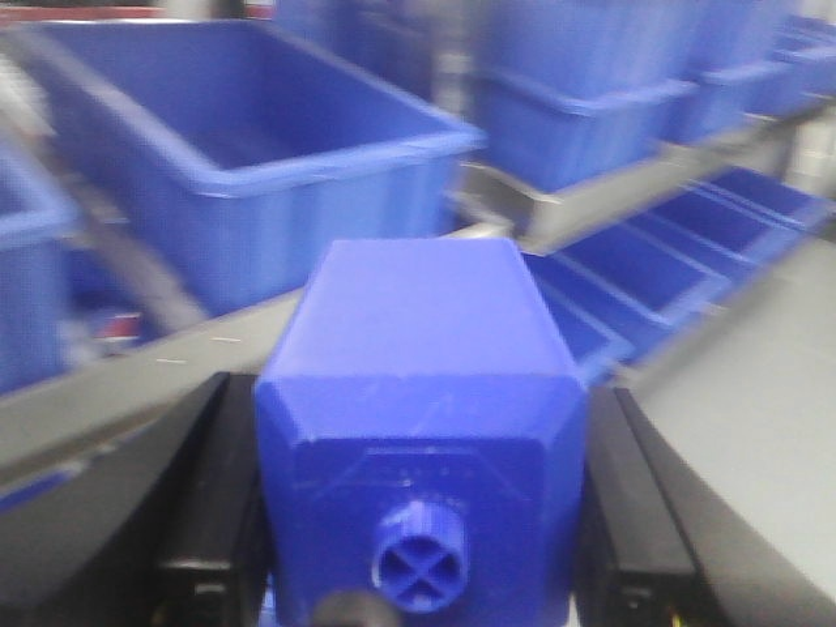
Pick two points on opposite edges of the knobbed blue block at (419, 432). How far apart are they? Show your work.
Physical size ≈ 4.4 cm
Opposite edges: (256, 432), (584, 432)
Size in the image = 584 - 256 = 328 px
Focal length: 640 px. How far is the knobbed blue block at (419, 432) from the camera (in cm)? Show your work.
Distance from the camera = focal length * physical size / size in the image = 640 * 4.4 / 328 = 8.6 cm
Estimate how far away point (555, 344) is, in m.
0.093
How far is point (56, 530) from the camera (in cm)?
7.0
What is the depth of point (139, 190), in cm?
70.1
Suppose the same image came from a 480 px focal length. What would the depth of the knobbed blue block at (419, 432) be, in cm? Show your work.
Distance from the camera = focal length * physical size / size in the image = 480 * 4.4 / 328 = 6.4 cm
